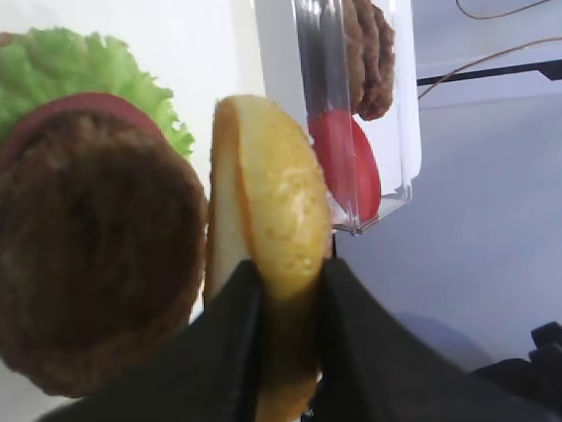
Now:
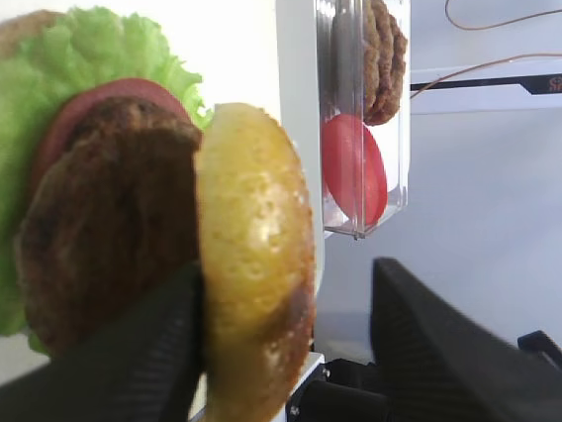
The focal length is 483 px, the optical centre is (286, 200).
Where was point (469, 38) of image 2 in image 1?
[483, 27]
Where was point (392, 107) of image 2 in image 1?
[384, 100]
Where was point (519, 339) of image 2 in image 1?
[534, 331]
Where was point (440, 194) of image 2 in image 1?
[464, 188]
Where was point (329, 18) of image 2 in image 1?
[317, 15]
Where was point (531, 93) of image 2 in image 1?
[551, 79]
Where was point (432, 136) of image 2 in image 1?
[452, 129]
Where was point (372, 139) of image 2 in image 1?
[361, 132]
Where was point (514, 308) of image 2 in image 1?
[548, 300]
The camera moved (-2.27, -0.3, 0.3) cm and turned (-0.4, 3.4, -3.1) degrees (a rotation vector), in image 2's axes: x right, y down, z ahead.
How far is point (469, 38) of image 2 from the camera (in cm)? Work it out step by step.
Same point in image 1: (483, 27)
Lens distortion: small
Corrected for the turn = (483, 27) rotated by (0.4, -3.4, 3.1) degrees = (460, 37)
Shift in x = 460 − 469 = -9 px, too small to triangulate
Depth by eye ≈ 121.0 cm
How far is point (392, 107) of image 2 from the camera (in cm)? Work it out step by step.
Same point in image 1: (384, 100)
Lens distortion: small
Corrected for the turn = (384, 100) rotated by (0.4, -3.4, 3.1) degrees = (360, 102)
Shift in x = 360 − 392 = -32 px
Pixels from centre = 360 − 286 = 74 px
Depth = (focal length × move right − pixels from centre × move ahead) / shift = (483 × (-2.27) − 74 × 0.3) / (-32) = (-1096.41 − 22.2) / (-32) = -1118.61 / (-32) = 35.0 cm
